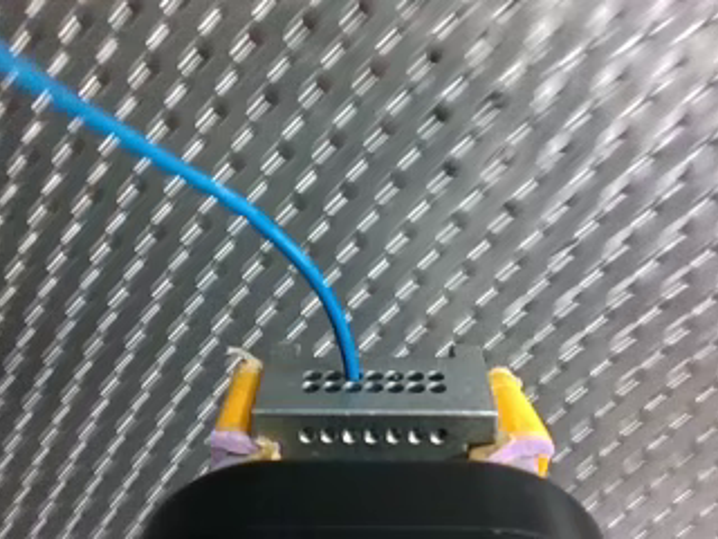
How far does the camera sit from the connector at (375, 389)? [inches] Approx. 4.7 inches
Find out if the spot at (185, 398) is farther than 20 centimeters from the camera Yes
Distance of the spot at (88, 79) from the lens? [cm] Approx. 25.5 centimeters
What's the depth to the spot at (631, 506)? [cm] Approx. 30.2 centimeters
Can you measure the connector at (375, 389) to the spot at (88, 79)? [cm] Approx. 19.3 centimeters
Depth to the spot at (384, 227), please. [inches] Approx. 10.4 inches
